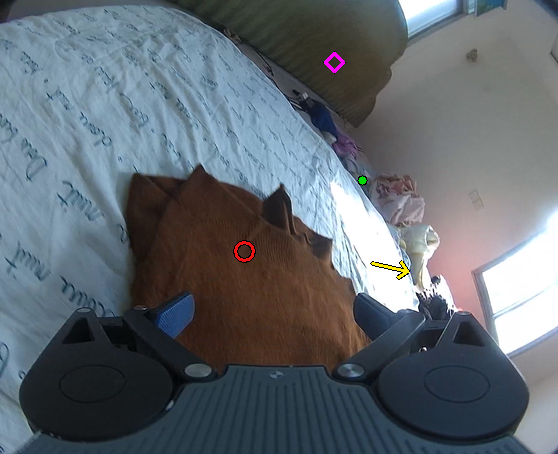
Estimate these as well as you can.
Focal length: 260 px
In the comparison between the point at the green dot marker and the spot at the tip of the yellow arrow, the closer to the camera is the spot at the tip of the yellow arrow.
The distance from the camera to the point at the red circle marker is 29.8 cm.
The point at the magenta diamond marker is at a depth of 125.0 cm.
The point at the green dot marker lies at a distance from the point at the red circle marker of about 118.8 cm.
